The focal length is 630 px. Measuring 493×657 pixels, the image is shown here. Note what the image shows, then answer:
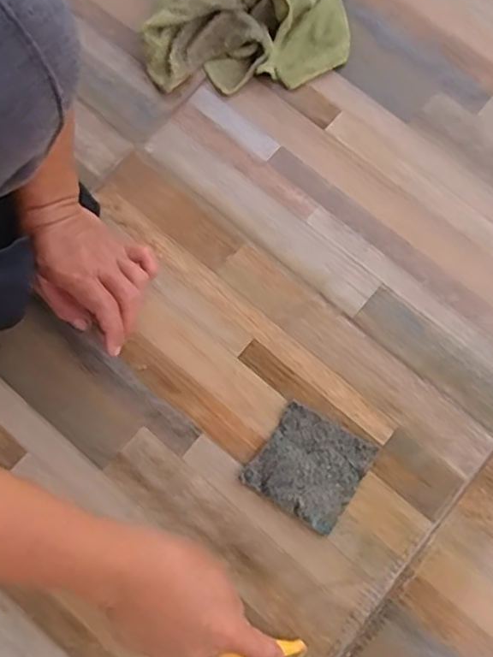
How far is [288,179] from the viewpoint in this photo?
555 mm

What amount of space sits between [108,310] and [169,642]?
0.227 m

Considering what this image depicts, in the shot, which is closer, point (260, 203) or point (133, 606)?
point (133, 606)

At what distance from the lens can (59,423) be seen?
0.512 m

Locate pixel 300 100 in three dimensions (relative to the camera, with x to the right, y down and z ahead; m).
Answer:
(0.050, -0.211, 0.577)

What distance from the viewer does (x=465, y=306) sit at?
1.715 ft

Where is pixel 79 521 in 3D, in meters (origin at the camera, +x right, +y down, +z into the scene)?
(-0.095, 0.109, 0.360)

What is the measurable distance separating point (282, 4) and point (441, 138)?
188 millimetres

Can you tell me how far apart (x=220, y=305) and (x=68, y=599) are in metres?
0.255

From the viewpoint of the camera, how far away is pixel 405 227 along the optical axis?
1.771ft

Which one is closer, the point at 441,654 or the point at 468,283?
the point at 441,654

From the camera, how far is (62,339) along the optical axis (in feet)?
1.730

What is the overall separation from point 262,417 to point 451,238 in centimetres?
22.4

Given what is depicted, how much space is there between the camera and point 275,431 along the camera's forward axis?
1.641 ft

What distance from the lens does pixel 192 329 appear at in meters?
0.525

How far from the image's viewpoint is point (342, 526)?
487 mm

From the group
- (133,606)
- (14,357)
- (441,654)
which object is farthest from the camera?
(14,357)

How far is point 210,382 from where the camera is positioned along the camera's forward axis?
515mm

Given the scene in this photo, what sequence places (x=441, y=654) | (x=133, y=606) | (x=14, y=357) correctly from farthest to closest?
(x=14, y=357)
(x=441, y=654)
(x=133, y=606)

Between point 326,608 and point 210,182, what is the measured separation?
36.2cm

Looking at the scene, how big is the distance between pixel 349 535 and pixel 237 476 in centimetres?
9.8

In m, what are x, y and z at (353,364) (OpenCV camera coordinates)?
(0.089, 0.029, 0.516)

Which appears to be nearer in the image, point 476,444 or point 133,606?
point 133,606
